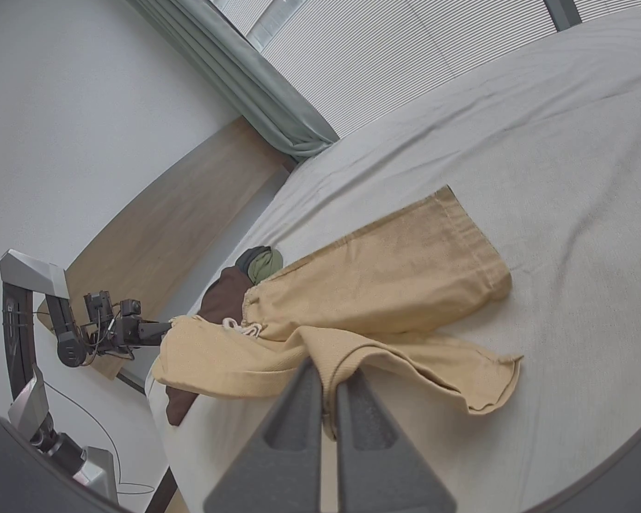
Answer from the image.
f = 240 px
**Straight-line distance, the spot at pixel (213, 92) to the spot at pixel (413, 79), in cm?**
It's about 114.6 centimeters.

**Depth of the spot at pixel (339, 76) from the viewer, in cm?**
Close to 103.7 centimeters.

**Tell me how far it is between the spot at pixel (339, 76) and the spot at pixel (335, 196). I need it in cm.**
Just about 83.7 centimeters.

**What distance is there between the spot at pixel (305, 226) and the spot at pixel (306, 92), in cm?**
Best guess: 95.9 centimeters.

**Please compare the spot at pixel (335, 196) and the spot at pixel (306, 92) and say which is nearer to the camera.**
Should be the spot at pixel (335, 196).

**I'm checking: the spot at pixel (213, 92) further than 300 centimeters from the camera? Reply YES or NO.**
NO

